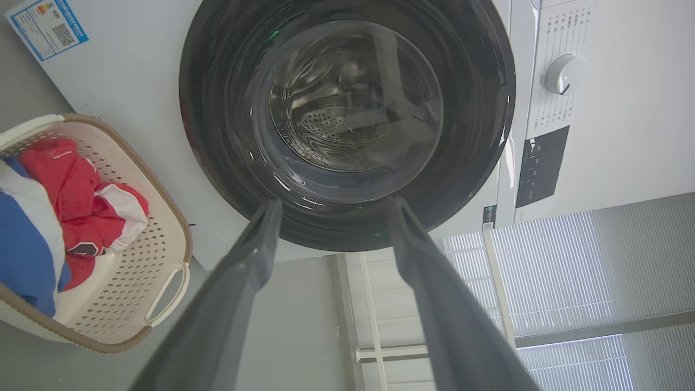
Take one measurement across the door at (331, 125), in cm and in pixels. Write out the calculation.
Actual span ≈ 49.2 cm
Edge pixels: (185, 125), (510, 125)
Apparent span = 510 − 185 = 325 px
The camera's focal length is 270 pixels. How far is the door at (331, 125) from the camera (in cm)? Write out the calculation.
Depth = focal length × actual span ÷ apparent span = 270 × 49.2 ÷ 325 = 40.9 cm
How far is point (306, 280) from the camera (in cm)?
140.9
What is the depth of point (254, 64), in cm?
38.2
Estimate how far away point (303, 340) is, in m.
1.22
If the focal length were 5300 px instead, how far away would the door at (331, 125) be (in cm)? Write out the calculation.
Depth = focal length × actual span ÷ apparent span = 5300 × 49.2 ÷ 325 = 802.3 cm
